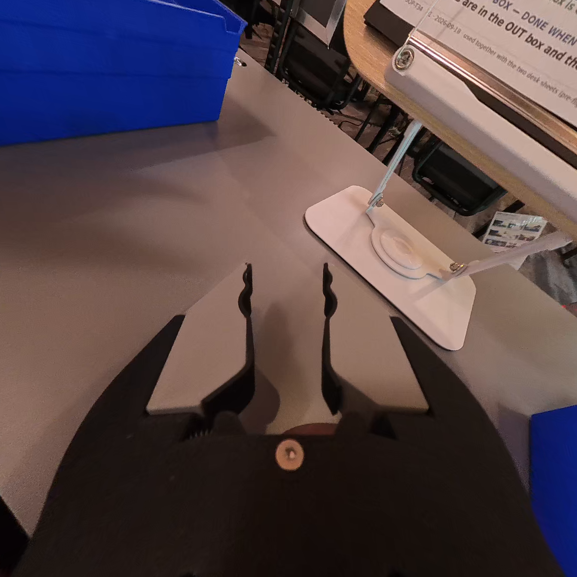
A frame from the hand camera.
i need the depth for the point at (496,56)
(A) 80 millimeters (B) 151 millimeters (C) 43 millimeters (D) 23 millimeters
B
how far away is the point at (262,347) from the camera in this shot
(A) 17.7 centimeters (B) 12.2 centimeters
A
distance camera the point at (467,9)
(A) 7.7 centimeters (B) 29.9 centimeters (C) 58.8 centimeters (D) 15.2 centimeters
D
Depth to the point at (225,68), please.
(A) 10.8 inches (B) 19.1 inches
A
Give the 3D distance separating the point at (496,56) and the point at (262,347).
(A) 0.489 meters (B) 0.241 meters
B
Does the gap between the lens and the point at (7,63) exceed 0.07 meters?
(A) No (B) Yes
B
